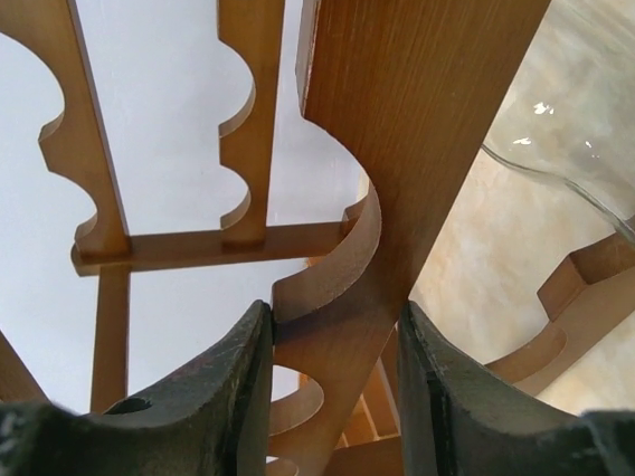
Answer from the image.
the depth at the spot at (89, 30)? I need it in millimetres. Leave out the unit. 428
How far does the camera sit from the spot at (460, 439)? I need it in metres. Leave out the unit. 0.062
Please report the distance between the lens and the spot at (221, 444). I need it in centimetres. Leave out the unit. 6.9
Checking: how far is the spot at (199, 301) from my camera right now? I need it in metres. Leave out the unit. 0.604
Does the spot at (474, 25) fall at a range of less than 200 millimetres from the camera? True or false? True.
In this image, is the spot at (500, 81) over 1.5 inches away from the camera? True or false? True.
